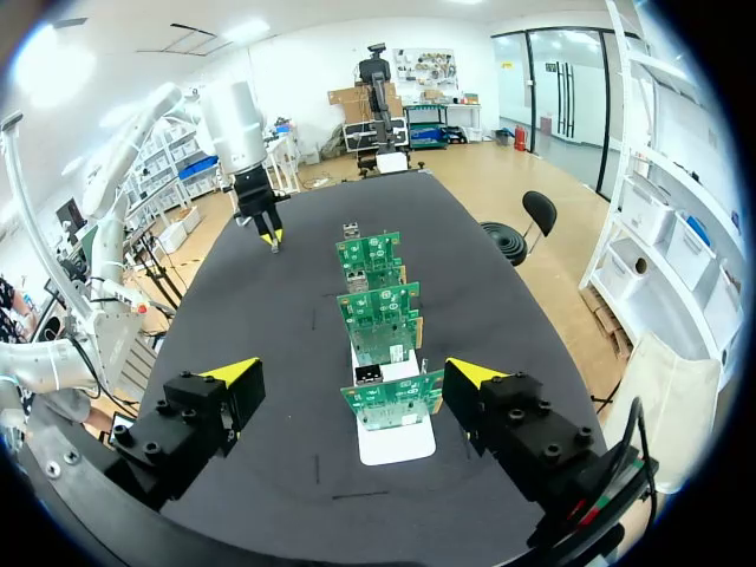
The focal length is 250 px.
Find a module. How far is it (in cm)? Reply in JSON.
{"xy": [384, 327], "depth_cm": 22.3}
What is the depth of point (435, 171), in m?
2.59
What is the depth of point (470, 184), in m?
2.25
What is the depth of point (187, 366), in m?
0.33
